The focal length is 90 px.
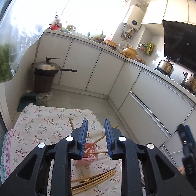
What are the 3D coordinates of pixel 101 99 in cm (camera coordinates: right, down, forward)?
(6.3, 2.3, 153.2)

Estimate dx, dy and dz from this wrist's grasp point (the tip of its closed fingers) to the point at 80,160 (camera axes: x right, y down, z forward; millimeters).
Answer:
(-63, 197, 154)

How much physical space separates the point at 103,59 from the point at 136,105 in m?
0.72

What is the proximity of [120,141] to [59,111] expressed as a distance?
1.757 feet

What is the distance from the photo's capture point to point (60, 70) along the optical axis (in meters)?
0.85

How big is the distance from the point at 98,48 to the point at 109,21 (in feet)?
3.01

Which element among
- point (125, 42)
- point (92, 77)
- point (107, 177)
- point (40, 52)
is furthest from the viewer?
point (125, 42)

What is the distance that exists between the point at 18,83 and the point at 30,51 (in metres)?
0.35

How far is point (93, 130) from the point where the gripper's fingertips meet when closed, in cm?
42.6

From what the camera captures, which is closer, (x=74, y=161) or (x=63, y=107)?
(x=74, y=161)

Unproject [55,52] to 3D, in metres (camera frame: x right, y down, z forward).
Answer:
(-0.504, -0.542, 0.937)

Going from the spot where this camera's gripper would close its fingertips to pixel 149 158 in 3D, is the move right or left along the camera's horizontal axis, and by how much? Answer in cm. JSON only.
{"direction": "right", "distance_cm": 4.4}

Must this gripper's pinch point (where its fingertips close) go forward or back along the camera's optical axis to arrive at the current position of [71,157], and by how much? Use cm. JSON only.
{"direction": "back", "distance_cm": 6.3}

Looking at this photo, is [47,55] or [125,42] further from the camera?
[125,42]

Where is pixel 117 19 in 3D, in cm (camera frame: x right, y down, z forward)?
(38.2, -155.3, 133.6)

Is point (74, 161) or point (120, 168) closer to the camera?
point (74, 161)

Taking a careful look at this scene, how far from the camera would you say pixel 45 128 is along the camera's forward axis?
0.40 meters

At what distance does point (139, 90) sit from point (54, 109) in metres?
0.87

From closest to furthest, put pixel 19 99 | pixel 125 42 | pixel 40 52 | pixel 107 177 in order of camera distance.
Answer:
pixel 107 177 < pixel 19 99 < pixel 40 52 < pixel 125 42

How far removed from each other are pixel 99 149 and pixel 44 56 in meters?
1.12

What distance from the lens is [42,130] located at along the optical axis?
1.263ft

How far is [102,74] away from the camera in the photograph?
51.43 inches

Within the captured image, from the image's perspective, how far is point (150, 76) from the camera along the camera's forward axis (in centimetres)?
85.0

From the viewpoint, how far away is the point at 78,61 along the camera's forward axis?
3.597 feet

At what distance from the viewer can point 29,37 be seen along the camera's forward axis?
0.16m

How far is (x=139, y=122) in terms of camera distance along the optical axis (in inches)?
35.42

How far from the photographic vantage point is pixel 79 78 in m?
1.25
